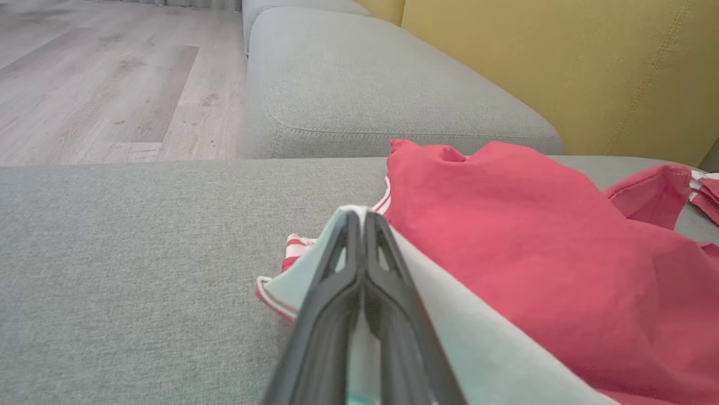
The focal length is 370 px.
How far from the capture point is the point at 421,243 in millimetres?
214

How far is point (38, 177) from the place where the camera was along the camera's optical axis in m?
0.30

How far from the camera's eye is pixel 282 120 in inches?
21.33

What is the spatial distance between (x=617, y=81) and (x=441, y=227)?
24.78 inches

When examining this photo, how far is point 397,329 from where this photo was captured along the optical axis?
71mm

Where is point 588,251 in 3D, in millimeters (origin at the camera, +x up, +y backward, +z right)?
(-25, -185, 117)

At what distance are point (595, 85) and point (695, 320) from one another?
0.60m

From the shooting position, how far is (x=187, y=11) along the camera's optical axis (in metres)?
2.83

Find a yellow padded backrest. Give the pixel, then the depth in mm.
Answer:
(592, 37), 671 mm

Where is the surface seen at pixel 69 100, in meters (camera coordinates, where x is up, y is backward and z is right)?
(0.355, -1.234, -1.009)

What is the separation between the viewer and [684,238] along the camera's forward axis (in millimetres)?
191

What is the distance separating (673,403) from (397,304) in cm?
17.7

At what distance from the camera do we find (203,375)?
0.546ft

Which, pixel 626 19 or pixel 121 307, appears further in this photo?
pixel 626 19

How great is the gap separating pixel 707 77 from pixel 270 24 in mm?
1043

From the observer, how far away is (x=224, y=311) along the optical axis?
7.70 inches

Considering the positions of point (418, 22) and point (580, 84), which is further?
point (418, 22)

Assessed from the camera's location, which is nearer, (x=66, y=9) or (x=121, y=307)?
(x=121, y=307)
